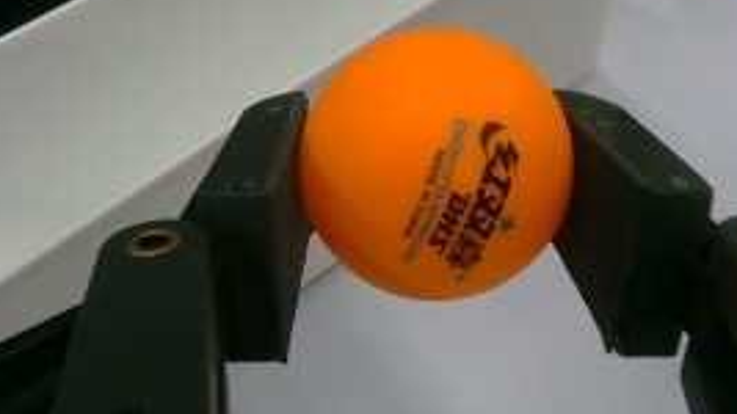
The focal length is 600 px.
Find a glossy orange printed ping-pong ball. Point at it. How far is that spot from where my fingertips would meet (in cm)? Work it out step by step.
Where the fingertips would meet: at (432, 200), depth ~ 11.2 cm
Glossy orange printed ping-pong ball: at (437, 150), depth ~ 8.2 cm
Ahead = object depth - fingertip depth = 8.2 - 11.2 = -3.0 cm
Right of the fingertips ~ -0.2 cm
Down from the fingertips ~ -0.9 cm
Total distance = sqrt(ahead**2 + right**2 + down**2) = sqrt((-3.0)**2 + (-0.2)**2 + (-0.9)**2) = 3.1 cm
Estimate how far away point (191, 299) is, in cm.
6.4
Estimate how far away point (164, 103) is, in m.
0.244
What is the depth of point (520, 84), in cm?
8.9
